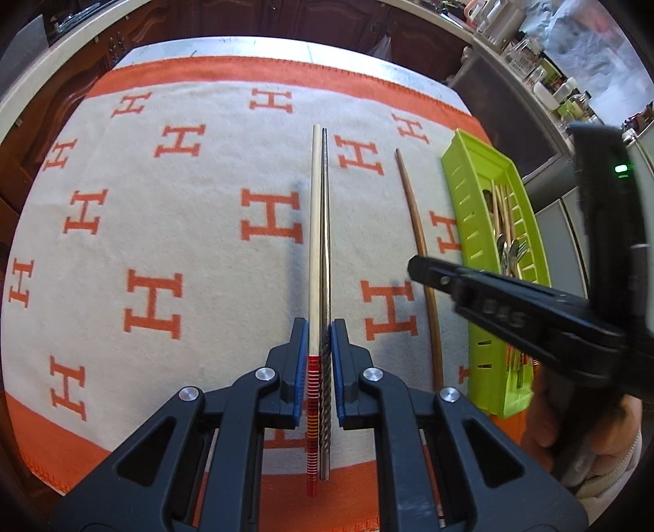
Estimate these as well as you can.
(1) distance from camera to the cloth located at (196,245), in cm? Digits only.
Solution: 16.5
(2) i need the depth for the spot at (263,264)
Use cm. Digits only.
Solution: 17.3
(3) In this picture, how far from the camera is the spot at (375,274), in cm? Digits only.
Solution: 19.3
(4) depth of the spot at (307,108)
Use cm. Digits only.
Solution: 24.1
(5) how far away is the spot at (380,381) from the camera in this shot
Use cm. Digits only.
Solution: 7.7
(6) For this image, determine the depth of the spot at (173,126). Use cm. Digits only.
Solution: 19.4
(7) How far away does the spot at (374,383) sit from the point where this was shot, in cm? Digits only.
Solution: 7.7
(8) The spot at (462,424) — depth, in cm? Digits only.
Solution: 5.1
